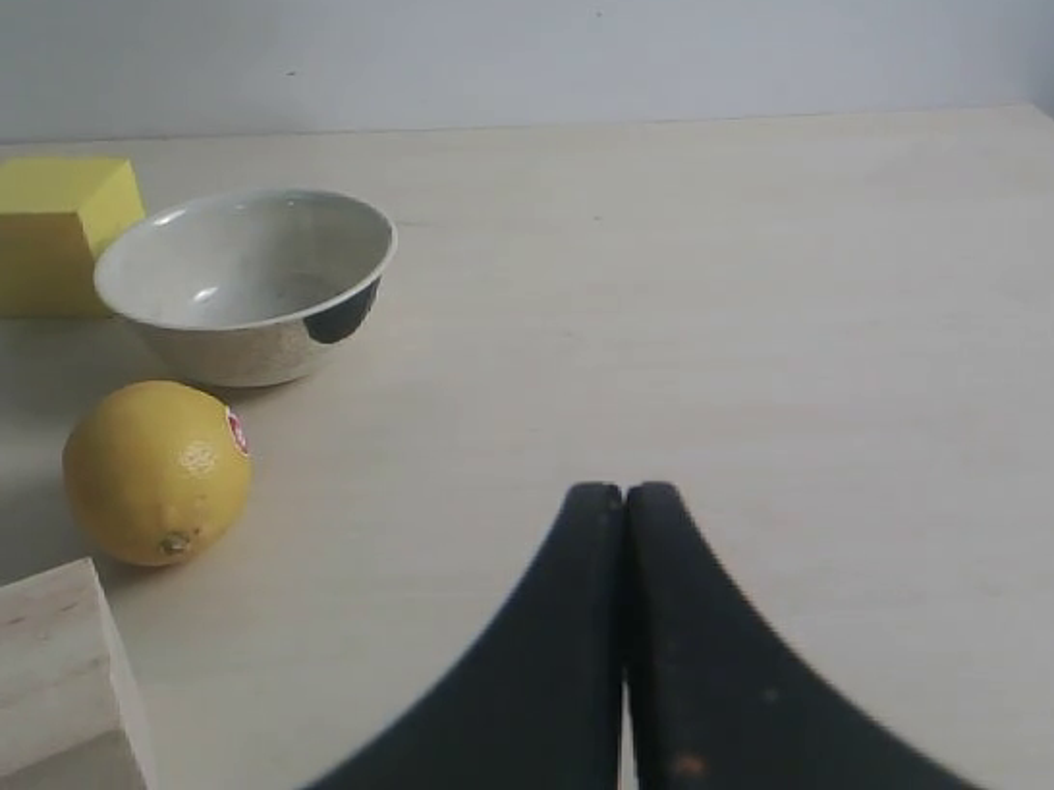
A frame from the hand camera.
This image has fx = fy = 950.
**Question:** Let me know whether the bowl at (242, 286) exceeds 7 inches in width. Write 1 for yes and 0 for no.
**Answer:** 0

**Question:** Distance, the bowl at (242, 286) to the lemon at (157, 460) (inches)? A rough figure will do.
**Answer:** about 7 inches

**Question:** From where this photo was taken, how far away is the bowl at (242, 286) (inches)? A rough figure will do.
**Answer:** about 19 inches

